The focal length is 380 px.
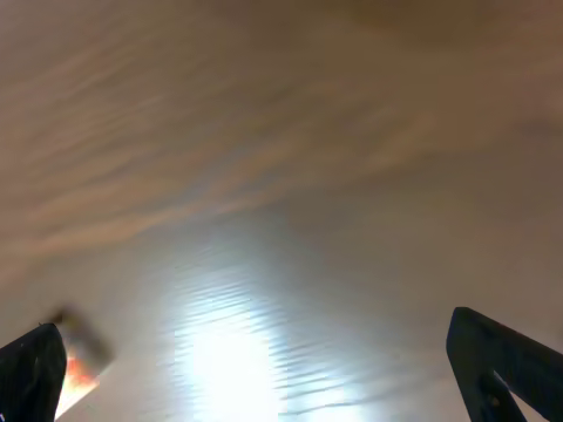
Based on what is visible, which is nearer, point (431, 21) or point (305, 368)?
point (431, 21)

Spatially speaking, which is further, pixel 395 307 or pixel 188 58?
pixel 395 307

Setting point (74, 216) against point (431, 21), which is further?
point (74, 216)

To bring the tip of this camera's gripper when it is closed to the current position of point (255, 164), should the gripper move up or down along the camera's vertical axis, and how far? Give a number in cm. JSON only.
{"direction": "up", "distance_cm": 6.6}

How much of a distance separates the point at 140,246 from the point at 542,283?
10.97 inches

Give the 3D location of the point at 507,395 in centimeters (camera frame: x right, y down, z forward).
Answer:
(4.8, 3.9, 8.5)

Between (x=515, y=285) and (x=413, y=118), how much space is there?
13.2 centimetres

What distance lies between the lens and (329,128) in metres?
0.256

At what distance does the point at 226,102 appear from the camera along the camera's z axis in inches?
10.04

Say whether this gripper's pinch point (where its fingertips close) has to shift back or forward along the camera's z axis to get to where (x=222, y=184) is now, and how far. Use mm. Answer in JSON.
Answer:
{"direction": "forward", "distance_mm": 170}

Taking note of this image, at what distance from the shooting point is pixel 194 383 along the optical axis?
0.291 metres

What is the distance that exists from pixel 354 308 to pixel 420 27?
0.190 metres

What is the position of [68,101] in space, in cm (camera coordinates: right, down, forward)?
(-15.2, -7.8, 25.7)

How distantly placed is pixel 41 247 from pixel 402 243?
26.7 centimetres

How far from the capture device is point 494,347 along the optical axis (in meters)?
0.082

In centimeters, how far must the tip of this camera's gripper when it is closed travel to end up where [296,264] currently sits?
17.9

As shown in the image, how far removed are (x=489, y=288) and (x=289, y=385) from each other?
157mm

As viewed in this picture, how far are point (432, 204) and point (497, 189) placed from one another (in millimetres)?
42

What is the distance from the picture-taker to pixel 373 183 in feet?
0.857

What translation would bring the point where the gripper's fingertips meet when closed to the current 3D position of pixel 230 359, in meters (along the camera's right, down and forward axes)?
(-0.030, 0.078, 0.192)

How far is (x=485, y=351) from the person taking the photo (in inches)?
3.35

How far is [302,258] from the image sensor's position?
27.1cm

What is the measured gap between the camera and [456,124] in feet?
0.832

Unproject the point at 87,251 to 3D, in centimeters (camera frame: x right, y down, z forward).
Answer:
(-14.7, 3.1, 27.5)

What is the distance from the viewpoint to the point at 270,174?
0.262m
